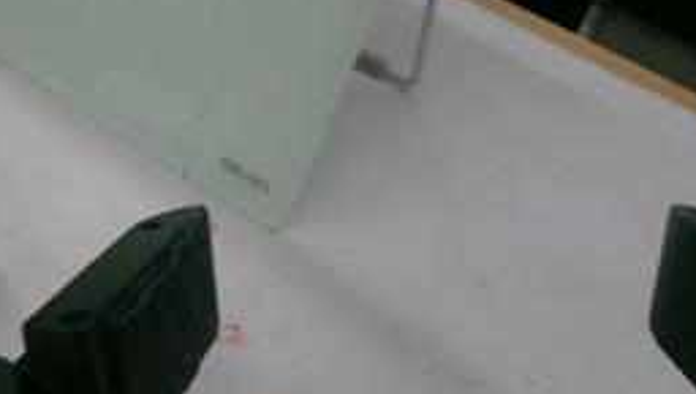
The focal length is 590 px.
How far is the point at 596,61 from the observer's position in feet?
1.554

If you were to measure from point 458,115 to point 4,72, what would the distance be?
215mm

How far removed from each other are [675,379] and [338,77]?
0.551 feet

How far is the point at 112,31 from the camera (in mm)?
236

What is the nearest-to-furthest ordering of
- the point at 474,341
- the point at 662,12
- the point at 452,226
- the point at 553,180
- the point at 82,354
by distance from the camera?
the point at 82,354 < the point at 474,341 < the point at 452,226 < the point at 553,180 < the point at 662,12

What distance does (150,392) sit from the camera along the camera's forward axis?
7.5 cm

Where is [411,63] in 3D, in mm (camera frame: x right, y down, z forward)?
(39, -80, 358)

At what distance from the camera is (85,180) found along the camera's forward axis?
223 mm

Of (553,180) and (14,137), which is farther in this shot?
(553,180)

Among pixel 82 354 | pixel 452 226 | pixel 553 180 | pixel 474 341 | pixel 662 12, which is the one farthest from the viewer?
pixel 662 12

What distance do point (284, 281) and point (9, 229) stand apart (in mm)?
90

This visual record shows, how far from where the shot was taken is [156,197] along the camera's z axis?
0.225 m

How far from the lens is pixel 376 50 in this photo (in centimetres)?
35.9

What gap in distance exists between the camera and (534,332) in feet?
0.706

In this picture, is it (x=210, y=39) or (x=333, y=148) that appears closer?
(x=210, y=39)

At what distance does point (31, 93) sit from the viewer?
0.828 ft

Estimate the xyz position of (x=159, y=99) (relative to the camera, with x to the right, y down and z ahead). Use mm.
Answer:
(-71, -37, 232)

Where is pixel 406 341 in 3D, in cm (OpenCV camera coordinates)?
(2.0, 4.9, 20.0)

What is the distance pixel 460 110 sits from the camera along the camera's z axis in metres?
0.329

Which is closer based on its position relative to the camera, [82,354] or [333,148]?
[82,354]

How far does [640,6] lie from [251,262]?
1.569 meters

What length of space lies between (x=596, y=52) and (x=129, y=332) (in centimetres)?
49.9

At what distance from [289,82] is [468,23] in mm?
259
